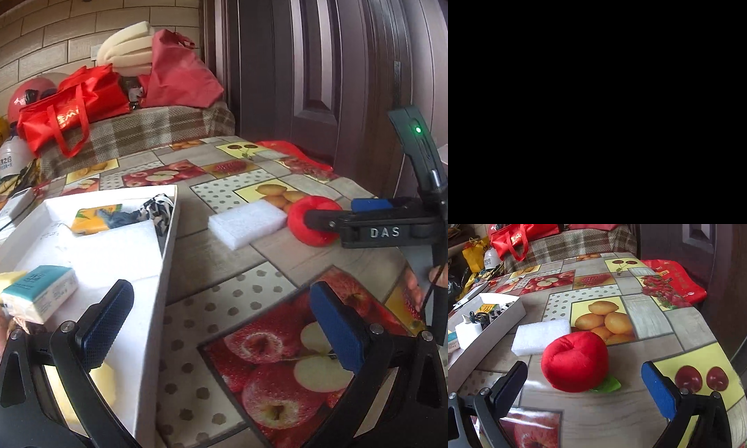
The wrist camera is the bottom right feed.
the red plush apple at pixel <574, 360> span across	6.4 cm
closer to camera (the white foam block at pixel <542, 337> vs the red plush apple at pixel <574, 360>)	the red plush apple
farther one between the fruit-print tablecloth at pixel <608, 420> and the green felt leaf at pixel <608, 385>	the green felt leaf
